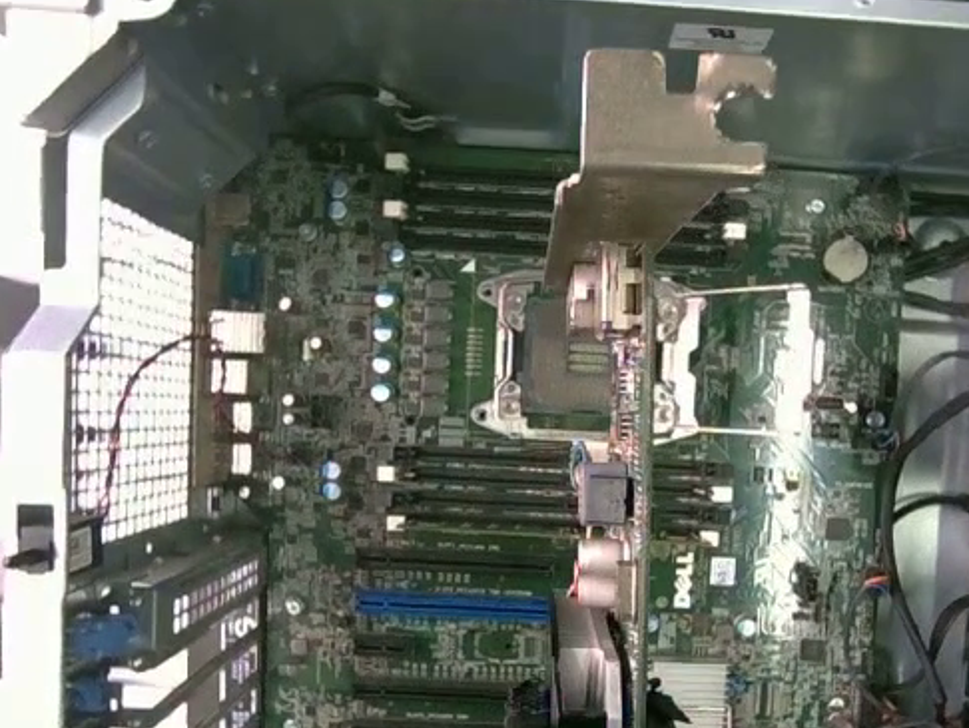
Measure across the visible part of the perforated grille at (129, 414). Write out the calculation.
True size: about 10.9 cm
Edge pixels: (127, 534), (135, 215)
Size in pixels = sqrt((135 - 127)^2 + (534 - 215)^2) = 319 px
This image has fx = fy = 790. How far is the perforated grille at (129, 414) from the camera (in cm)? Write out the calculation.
Depth = focal length * true size / size in pixels = 790 * 10.9 / 319 = 27.0 cm
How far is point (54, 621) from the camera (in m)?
0.21
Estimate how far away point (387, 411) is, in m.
0.36
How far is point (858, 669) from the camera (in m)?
0.37
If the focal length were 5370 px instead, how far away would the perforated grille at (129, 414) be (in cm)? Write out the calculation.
Depth = focal length * true size / size in pixels = 5370 * 10.9 / 319 = 183.5 cm
